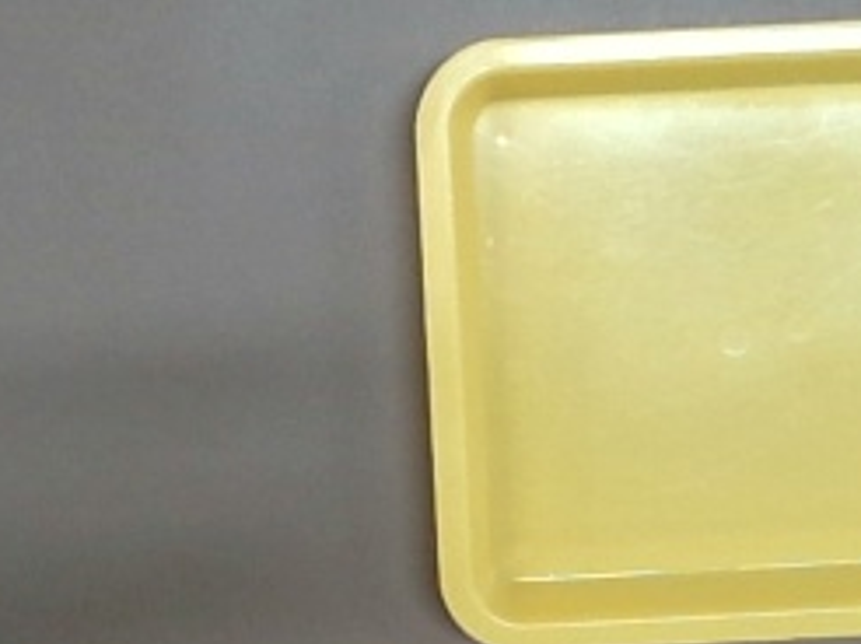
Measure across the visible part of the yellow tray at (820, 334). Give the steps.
Actual size ≈ 26.2 cm
Opposite edges: (812, 25), (843, 634)
Apparent size = √((843 - 812)² + (634 - 25)²) = 610 px
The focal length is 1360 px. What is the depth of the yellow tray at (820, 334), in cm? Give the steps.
Depth = focal length · actual size / apparent size = 1360 · 26.2 / 610 = 58.4 cm
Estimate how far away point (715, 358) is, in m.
0.60
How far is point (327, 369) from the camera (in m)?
0.60
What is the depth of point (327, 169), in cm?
58.6
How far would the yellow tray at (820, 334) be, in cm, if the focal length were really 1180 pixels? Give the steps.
Depth = focal length · actual size / apparent size = 1180 · 26.2 / 610 = 50.7 cm
